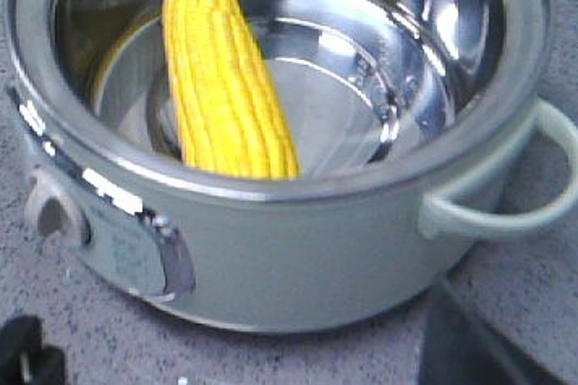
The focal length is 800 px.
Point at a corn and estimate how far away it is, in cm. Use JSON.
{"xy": [232, 123], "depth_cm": 35.2}
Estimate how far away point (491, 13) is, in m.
0.357
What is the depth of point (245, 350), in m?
0.392
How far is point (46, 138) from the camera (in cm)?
32.3
